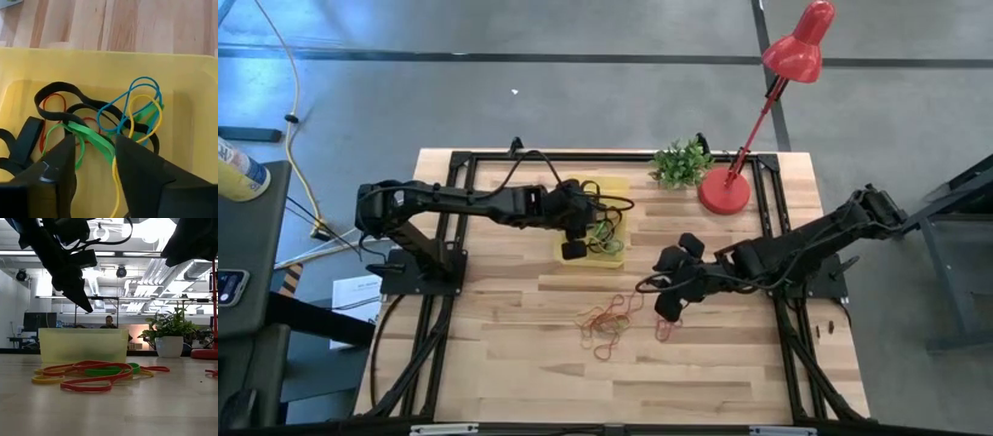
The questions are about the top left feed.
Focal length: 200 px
how far till the fingertips are even with the yellow bin seen at (201, 115)
A) 0.095 metres
B) 0.150 metres
=> A)
Is the yellow bin seen at (201, 115) located on the left relative to the gripper in this image?
A) No
B) Yes
=> A)
